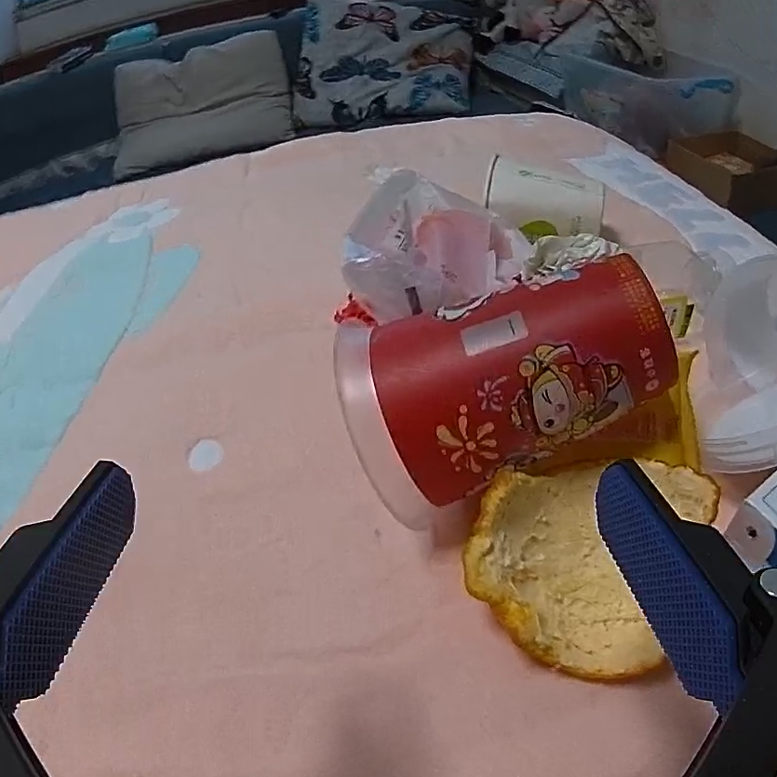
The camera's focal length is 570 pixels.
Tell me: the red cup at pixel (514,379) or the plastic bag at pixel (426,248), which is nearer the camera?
The red cup.
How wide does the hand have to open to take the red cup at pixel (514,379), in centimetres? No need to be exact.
6 cm.
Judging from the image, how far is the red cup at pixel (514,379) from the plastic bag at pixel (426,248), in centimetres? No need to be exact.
12 cm.
